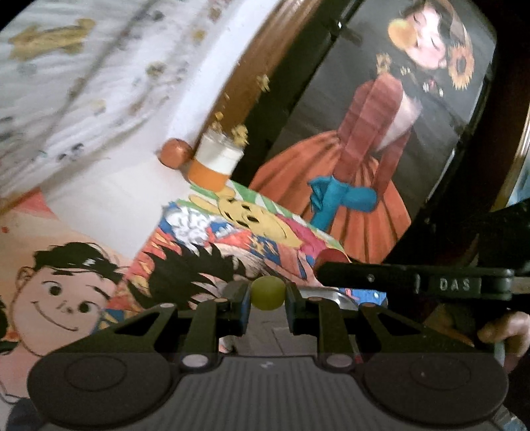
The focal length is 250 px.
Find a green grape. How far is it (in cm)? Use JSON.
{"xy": [267, 290], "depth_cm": 14.6}
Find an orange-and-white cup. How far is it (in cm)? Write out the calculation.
Location: (216, 159)
Opposite edges: (201, 187), (227, 137)
Size in pixels = √((227 - 201)² + (187 - 137)²) = 56 px
True size ≈ 10.4 cm
Distance = focal length · true size / size in pixels = 250 · 10.4 / 56 = 46.4 cm
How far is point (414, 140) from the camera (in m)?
0.71
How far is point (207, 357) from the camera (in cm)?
6.0
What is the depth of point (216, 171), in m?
0.44
